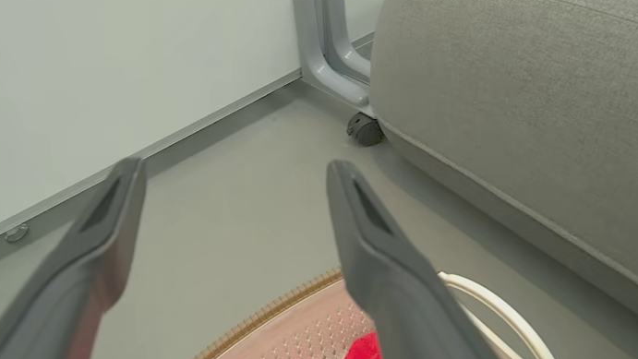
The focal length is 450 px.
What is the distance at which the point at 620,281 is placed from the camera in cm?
50.2

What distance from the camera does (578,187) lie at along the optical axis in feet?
1.557

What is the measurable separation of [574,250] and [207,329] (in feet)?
1.367

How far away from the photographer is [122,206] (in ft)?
0.283

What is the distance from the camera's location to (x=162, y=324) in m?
0.575

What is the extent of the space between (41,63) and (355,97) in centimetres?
49.4

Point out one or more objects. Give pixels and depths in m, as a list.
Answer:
- basket (241,358): 0.421 m

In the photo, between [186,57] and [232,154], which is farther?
[232,154]

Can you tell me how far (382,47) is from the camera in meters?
0.600

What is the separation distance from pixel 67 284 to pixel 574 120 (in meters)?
0.463

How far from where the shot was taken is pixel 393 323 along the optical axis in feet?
0.267

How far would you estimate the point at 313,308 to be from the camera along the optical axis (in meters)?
0.448

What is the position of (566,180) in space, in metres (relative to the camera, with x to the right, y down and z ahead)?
(0.230, 0.000, 0.481)

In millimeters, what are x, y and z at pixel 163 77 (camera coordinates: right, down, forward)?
(-237, -159, 669)

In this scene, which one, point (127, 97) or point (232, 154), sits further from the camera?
point (232, 154)

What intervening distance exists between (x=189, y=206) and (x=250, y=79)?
0.248 meters

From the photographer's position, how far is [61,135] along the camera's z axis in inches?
23.68

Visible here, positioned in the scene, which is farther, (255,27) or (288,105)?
(288,105)
